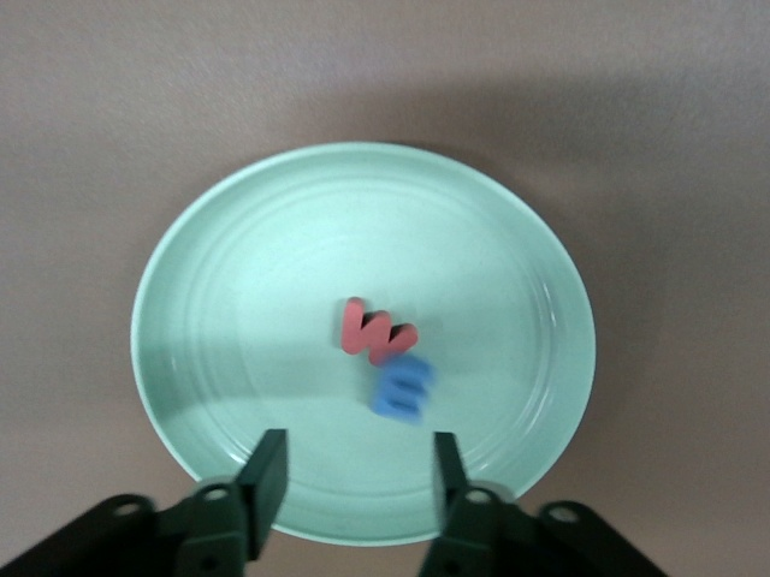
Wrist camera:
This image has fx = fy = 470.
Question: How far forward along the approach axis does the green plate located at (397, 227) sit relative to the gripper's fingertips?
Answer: Approximately 4.1cm.

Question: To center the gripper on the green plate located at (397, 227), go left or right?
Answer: Right, judging by the image.

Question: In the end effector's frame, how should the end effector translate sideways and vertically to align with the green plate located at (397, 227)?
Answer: Move the gripper 1.4cm to the right and 8.7cm up.

